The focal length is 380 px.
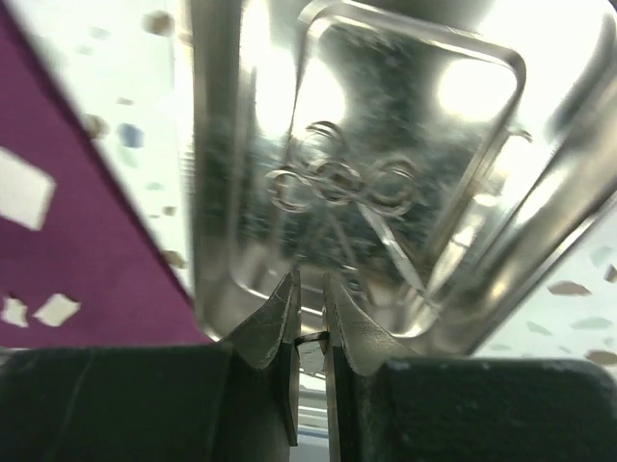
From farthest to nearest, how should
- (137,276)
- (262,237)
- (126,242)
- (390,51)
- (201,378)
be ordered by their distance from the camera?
(137,276), (126,242), (262,237), (390,51), (201,378)

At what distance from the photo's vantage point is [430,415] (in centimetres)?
3.0

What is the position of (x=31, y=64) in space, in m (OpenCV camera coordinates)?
(-0.145, -0.088, 0.191)

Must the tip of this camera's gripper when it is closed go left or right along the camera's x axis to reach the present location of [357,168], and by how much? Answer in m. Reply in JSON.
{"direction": "right", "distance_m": 0.022}

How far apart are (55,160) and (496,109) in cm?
24.8

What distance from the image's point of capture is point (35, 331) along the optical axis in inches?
16.23

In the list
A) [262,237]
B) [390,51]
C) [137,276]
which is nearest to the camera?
[390,51]

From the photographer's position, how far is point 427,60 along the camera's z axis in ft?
0.496

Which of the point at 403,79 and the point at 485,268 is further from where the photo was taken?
the point at 485,268

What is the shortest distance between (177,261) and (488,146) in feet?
0.714

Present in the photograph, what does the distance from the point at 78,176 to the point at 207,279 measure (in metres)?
0.106

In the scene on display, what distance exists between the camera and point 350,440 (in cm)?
6.5

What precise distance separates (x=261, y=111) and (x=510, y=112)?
0.111m

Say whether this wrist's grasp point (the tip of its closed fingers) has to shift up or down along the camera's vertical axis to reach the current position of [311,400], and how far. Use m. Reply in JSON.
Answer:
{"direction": "down", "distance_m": 0.152}

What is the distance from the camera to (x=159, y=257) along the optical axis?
0.904 feet

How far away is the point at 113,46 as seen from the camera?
17.9 centimetres

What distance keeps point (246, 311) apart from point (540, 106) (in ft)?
0.711

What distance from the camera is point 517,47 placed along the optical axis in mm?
142

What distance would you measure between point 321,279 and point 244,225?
61 mm

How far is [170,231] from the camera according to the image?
259mm

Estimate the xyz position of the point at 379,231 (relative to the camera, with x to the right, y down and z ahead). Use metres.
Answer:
(0.035, -0.003, 0.213)

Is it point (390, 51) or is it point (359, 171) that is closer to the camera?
point (390, 51)

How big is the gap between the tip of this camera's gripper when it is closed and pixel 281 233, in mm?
89

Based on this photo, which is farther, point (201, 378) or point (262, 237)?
point (262, 237)

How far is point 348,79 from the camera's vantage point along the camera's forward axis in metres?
0.163

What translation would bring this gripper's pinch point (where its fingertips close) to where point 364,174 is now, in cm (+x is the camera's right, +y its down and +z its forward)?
(2.6, -4.9, 4.2)

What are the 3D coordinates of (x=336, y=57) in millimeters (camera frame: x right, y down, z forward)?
(9, -76, 158)
